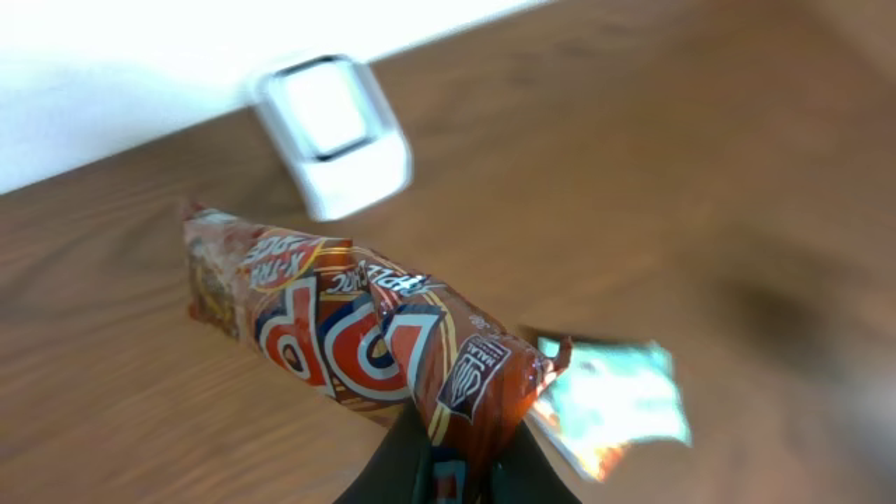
Is the breadth of the small white square-faced scanner located at (325, 111) smaller than 0.21m? Reply YES or NO.
Answer:
YES
which is nearer, the small white square-faced scanner located at (325, 111) or the red snack packet located at (353, 319)
Answer:
The red snack packet
